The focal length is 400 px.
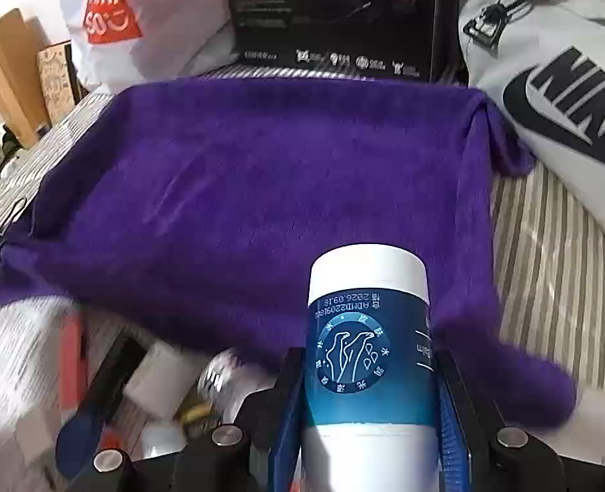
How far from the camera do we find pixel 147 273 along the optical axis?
0.243 metres

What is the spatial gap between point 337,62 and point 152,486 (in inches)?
14.53

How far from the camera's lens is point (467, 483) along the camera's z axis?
62mm

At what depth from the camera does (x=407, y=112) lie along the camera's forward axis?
27.7cm

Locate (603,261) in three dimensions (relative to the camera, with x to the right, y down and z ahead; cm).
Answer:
(18.2, 0.9, 19.5)

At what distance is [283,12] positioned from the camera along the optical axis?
1.099 ft

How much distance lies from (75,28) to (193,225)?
1.074 ft

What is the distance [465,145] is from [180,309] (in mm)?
193

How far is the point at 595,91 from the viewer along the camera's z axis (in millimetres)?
170

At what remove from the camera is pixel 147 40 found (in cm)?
34.4

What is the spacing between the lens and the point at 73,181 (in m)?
0.300

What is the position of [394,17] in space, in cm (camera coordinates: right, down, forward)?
(7.0, -19.4, 29.4)

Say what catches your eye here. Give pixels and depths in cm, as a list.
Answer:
- blue-and-white tube [370, 383]: 8.8 cm

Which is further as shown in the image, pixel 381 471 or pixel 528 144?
pixel 528 144

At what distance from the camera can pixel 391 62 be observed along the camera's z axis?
0.330 m

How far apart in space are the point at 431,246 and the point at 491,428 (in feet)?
0.501

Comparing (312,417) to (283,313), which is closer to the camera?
(312,417)

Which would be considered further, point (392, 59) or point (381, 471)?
point (392, 59)
